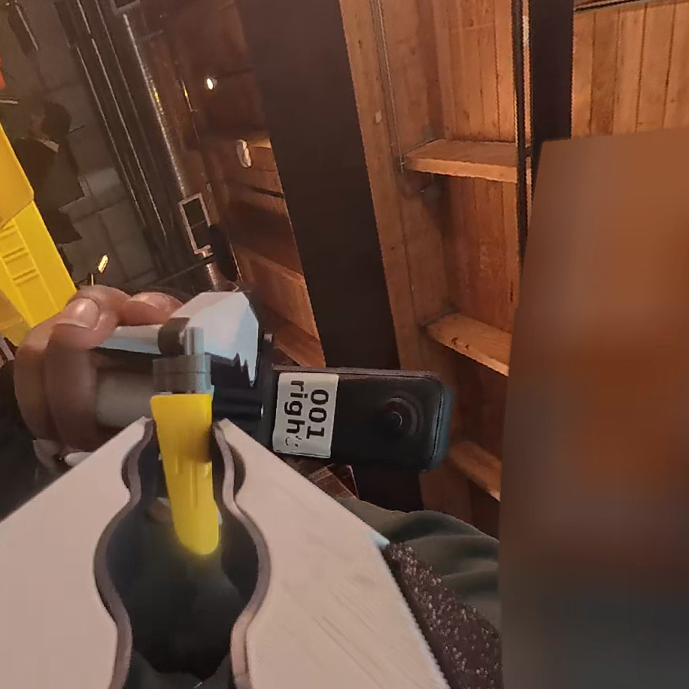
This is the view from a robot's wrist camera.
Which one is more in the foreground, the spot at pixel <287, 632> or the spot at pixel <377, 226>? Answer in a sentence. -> For the spot at pixel <287, 632> versus the spot at pixel <377, 226>, closer to the camera is the spot at pixel <287, 632>.
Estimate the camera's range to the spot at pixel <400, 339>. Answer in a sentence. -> Along the camera's viewing axis, the spot at pixel <400, 339> is 5.03 m out.
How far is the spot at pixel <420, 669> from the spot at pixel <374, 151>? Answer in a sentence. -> The actual distance between the spot at pixel <420, 669> and the spot at pixel <374, 151> is close to 4.64 m.
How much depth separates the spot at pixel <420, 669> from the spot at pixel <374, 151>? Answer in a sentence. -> From the camera, the spot at pixel <374, 151> is more distant than the spot at pixel <420, 669> by 4.48 m.
